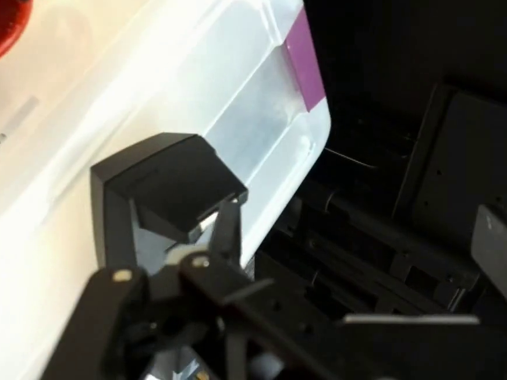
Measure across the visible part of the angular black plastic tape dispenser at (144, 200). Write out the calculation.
True size ≈ 7.3 cm
Endpoints: (93, 220), (228, 168)
Size in pixels = √((228 − 93)² + (220 − 168)²) = 145 px
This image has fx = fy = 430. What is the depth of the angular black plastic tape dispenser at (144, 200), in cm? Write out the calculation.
Distance from the camera = focal length × true size / size in pixels = 430 × 7.3 / 145 = 21.6 cm
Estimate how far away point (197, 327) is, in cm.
11.4
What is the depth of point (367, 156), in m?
0.801
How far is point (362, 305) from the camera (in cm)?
96.4
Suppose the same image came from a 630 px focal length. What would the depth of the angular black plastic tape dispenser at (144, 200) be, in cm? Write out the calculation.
Distance from the camera = focal length × true size / size in pixels = 630 × 7.3 / 145 = 31.7 cm
